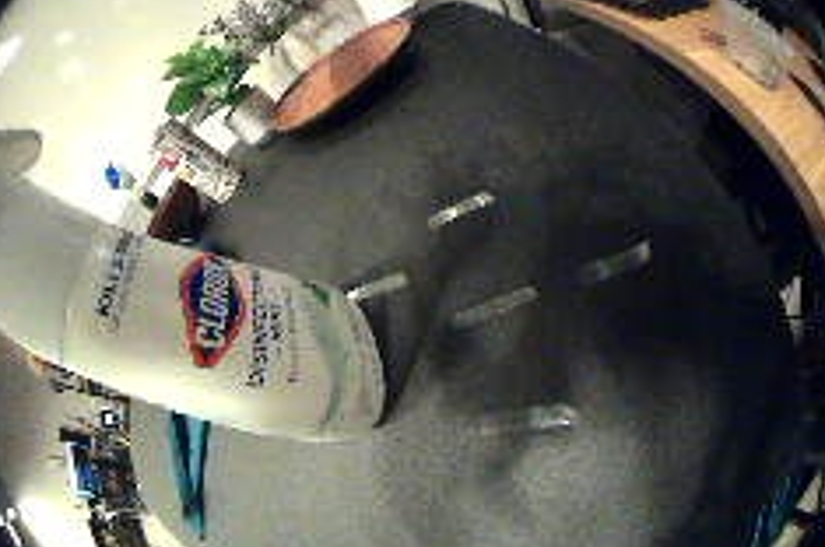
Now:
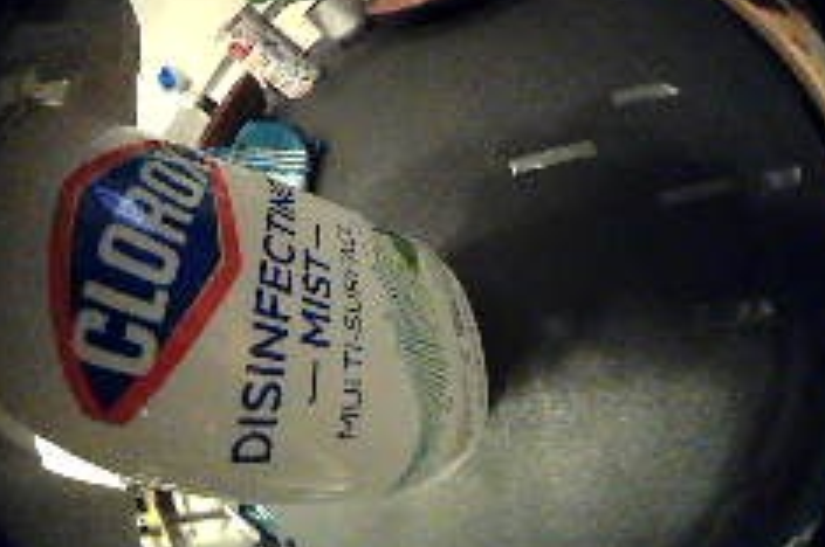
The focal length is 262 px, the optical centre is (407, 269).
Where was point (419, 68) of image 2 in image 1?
[304, 189]
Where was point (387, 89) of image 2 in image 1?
[281, 209]
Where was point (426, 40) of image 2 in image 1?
[313, 155]
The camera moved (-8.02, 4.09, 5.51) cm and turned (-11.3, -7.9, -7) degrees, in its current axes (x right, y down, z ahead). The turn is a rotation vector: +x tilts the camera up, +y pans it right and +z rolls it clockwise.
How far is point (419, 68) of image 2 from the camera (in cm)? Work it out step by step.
In image 1: (304, 189)
Lens distortion: too large to triangulate
Depth ~ 22.8 cm
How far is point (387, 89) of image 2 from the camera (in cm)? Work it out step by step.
In image 1: (281, 209)
Lens distortion: too large to triangulate
Depth ~ 24.4 cm
